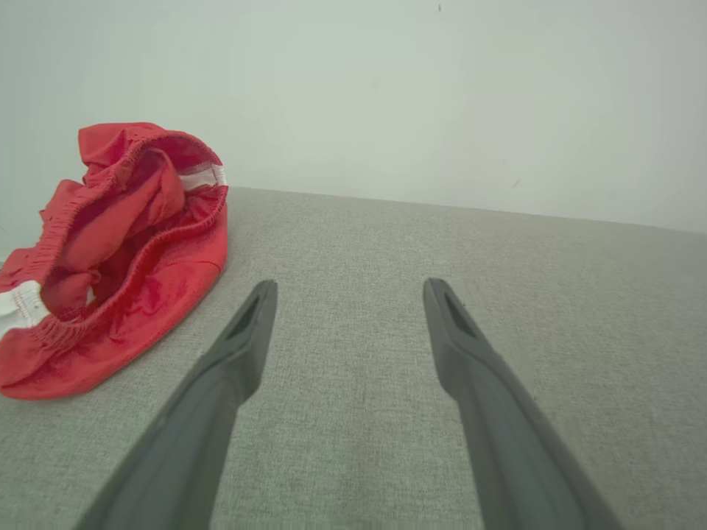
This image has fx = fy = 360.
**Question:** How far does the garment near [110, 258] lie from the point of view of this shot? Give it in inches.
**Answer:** 9.7 in.

